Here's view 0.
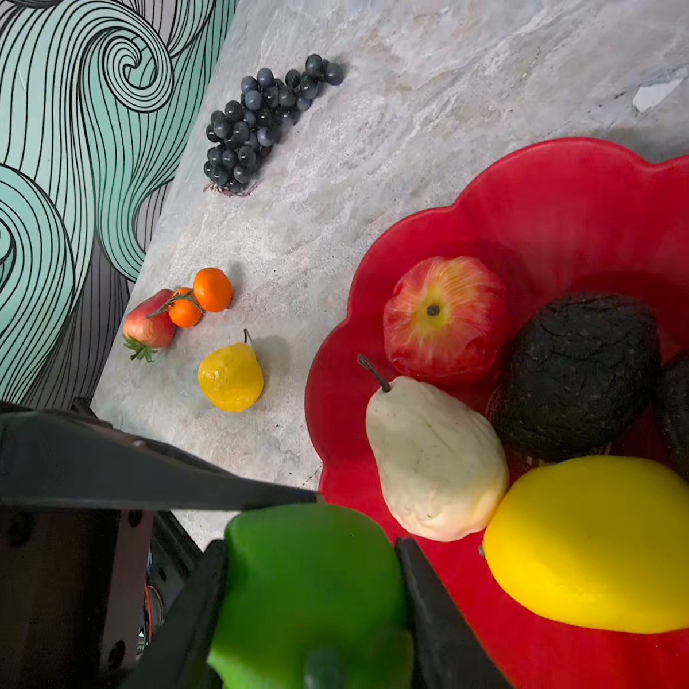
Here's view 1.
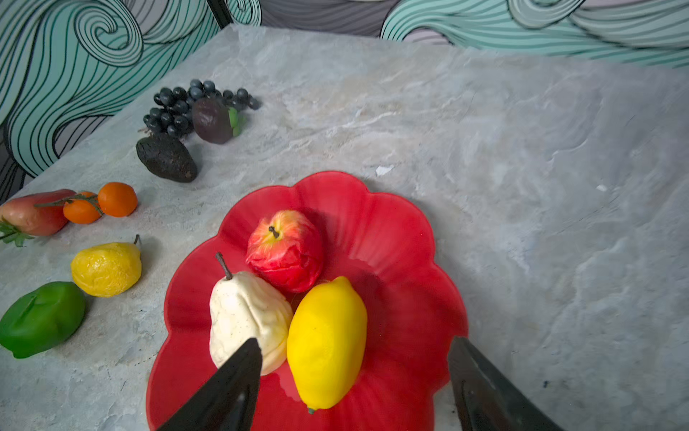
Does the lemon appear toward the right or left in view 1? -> left
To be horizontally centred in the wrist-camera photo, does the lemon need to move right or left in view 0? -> left
